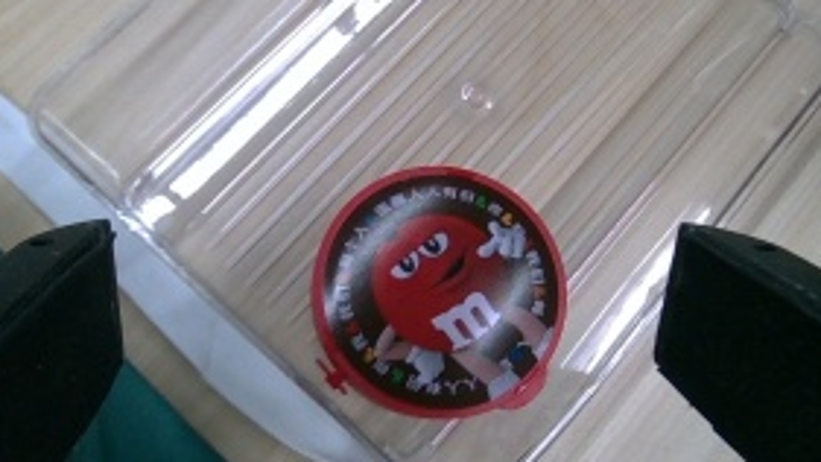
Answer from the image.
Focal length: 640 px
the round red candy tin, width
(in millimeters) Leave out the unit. 63
